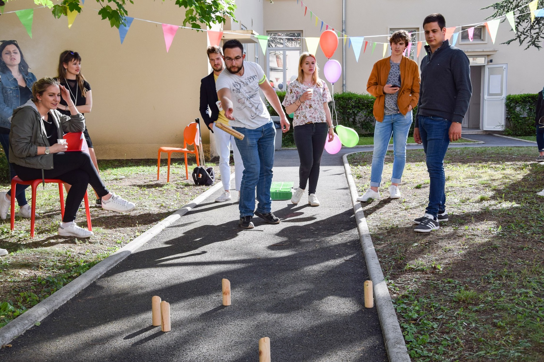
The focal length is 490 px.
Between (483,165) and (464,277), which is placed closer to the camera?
(464,277)

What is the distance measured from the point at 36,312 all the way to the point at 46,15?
1149cm

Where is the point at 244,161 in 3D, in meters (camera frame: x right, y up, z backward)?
(-0.33, 0.23, -5.82)

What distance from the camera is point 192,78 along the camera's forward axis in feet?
42.2

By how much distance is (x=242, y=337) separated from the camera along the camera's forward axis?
317cm

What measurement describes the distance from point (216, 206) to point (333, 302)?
3.76 metres

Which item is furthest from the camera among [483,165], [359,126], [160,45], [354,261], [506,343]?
[359,126]

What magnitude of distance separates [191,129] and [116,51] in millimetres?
4905

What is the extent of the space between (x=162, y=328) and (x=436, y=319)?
6.01 ft

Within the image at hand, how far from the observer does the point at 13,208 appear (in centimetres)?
562

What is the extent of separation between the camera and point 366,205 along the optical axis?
22.2 feet

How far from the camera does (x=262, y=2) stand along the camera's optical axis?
20828 millimetres

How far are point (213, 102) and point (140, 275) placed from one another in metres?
3.16

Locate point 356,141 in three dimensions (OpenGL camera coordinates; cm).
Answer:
(152, 71, -886)

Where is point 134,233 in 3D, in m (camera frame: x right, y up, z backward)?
(-1.63, -0.62, -5.82)

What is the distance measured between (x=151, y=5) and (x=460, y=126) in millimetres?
9996

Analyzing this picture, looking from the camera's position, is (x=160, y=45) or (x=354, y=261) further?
(x=160, y=45)

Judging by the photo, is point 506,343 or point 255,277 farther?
point 255,277

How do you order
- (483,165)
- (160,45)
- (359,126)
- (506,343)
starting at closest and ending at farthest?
(506,343), (483,165), (160,45), (359,126)

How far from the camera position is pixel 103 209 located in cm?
691

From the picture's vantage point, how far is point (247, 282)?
416cm

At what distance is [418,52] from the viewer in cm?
1226

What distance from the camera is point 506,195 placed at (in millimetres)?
7020
